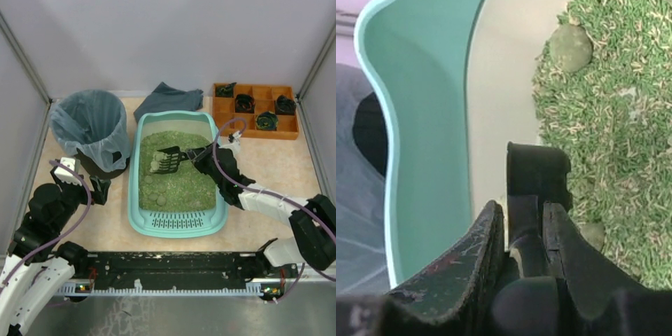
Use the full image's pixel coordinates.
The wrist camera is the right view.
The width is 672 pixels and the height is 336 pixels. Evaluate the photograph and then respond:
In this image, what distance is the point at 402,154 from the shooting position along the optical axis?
0.31m

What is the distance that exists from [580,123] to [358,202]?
0.17m

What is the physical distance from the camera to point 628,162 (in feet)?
0.97

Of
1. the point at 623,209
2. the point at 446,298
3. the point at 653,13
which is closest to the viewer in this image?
the point at 446,298

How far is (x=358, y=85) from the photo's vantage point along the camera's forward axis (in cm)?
37.3

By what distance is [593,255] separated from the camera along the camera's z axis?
0.10 metres

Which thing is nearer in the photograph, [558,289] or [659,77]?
[558,289]

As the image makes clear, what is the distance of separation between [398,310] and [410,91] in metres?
0.29

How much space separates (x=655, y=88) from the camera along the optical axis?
0.929 feet

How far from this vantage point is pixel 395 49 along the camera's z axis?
0.31 m

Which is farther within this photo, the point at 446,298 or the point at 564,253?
the point at 564,253

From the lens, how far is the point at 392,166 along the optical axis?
0.30 meters

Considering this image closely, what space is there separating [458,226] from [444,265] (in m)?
0.24

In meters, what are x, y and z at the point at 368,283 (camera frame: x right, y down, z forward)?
(-0.095, 0.081, 0.328)

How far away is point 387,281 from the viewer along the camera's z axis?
334mm

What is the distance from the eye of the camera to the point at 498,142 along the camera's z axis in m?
0.37

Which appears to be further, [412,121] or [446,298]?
[412,121]

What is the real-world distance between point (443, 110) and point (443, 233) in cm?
9.1

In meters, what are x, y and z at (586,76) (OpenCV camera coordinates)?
(0.063, -0.069, 0.334)

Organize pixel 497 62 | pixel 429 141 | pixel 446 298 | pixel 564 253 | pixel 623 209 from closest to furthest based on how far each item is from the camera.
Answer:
pixel 446 298 → pixel 564 253 → pixel 623 209 → pixel 429 141 → pixel 497 62

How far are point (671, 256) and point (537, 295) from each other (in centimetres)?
20.5

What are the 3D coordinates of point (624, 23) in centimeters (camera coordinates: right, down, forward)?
(8.4, -10.1, 30.3)

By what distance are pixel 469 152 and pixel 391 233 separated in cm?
9.4
